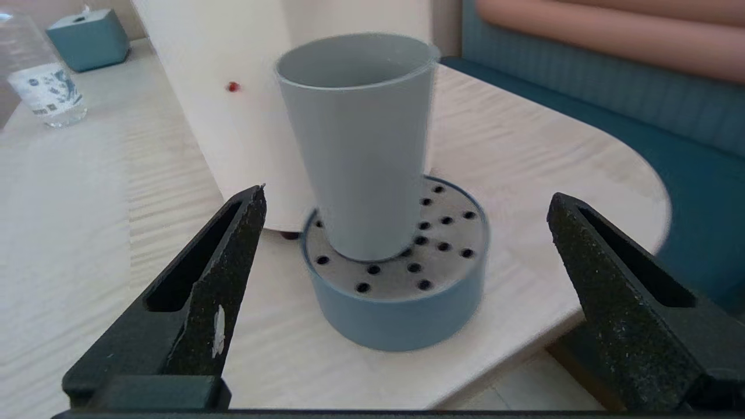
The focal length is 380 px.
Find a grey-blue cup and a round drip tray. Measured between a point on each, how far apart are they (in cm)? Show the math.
Grey-blue cup: pixel (355, 77), depth ≈ 21.4 cm
Round drip tray: pixel (399, 301), depth ≈ 20.5 cm
Gap across the image ≈ 12.6 cm
Depth gap = 21.4 − 20.5 = 0.9 cm
Straight-line distance = √(gap across the image² + depth gap²) = √(12.6² + 0.9²) = 12.6 cm
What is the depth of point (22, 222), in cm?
38.5
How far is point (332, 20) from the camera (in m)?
0.221
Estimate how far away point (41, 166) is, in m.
0.479
